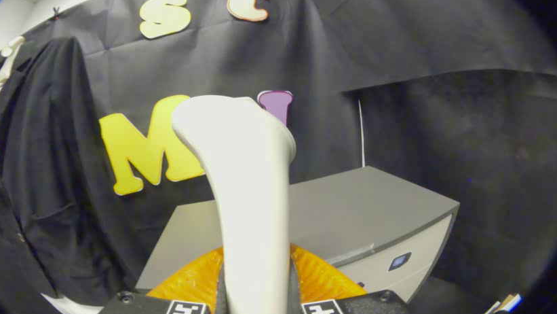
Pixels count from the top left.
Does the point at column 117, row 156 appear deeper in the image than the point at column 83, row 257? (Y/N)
Y.

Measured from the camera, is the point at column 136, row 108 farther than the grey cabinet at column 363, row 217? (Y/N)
Y.

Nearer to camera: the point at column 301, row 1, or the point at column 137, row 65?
The point at column 137, row 65, by the look of it.

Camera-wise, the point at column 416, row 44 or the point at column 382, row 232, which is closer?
Pretty sure it's the point at column 382, row 232.

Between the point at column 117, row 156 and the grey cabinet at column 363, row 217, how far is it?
Estimated: 724 millimeters.

